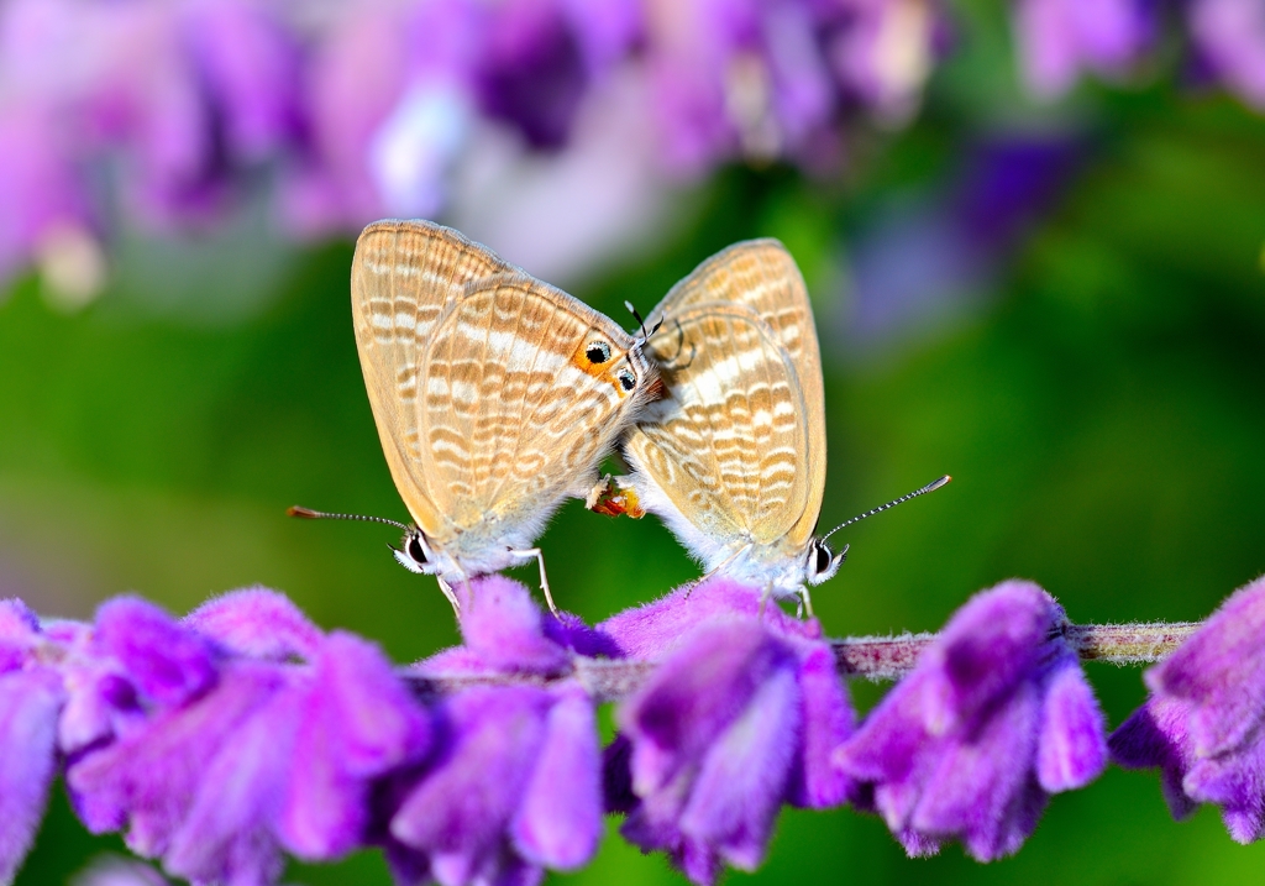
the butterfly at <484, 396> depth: 11.4 cm
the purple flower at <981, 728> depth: 8.5 cm
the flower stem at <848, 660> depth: 8.7 cm
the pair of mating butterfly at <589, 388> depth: 11.4 cm
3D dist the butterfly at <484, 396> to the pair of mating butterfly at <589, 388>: 0.6 cm
